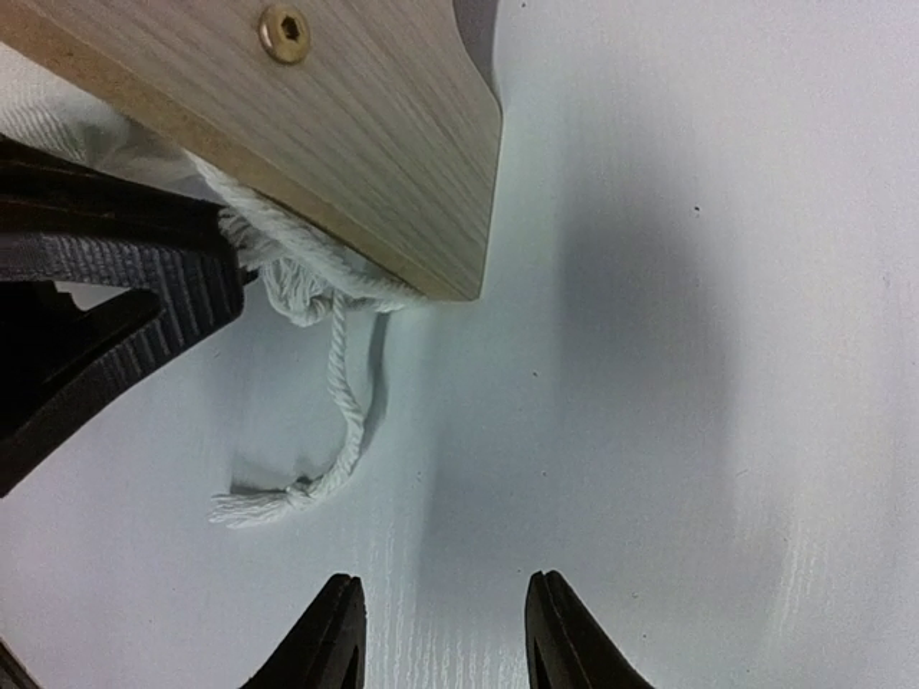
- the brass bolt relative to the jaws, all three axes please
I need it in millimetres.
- 29 millimeters to the left, then 108 millimeters up, then 32 millimeters forward
